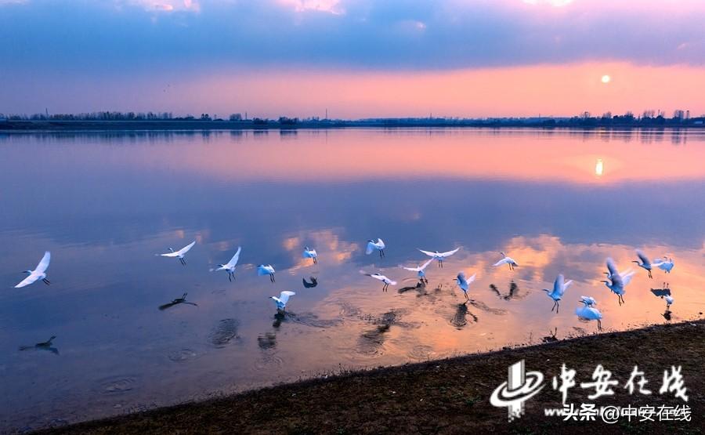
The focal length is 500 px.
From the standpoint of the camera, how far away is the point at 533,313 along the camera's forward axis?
10758 mm

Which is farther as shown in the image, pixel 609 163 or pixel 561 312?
pixel 609 163

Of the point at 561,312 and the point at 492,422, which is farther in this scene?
the point at 561,312

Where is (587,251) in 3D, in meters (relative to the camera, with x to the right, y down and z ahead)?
(7.25, 1.04, 15.32)

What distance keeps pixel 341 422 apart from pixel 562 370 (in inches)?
146

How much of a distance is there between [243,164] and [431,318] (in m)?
34.0

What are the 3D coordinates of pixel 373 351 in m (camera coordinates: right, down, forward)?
(0.38, 2.45, 9.09)

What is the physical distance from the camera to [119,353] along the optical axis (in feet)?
30.4

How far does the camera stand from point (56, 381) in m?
8.34

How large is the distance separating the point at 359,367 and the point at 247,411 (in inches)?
86.2

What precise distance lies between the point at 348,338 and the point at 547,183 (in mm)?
24651

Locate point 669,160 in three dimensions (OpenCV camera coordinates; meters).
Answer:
(28.25, -5.10, 44.34)

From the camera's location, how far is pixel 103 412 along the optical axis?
7430 mm

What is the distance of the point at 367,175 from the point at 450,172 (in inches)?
243

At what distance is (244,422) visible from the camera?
6723 millimetres

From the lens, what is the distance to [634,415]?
6648 mm

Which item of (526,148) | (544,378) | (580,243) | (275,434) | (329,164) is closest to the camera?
(275,434)

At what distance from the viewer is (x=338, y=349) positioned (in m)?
9.19

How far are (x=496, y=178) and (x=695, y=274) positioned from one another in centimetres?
1992

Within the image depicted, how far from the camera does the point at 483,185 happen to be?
2930 centimetres

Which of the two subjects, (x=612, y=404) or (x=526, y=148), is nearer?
(x=612, y=404)

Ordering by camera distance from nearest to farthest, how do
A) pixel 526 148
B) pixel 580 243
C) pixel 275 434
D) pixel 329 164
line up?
pixel 275 434
pixel 580 243
pixel 329 164
pixel 526 148

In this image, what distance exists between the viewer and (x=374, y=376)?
7.96m
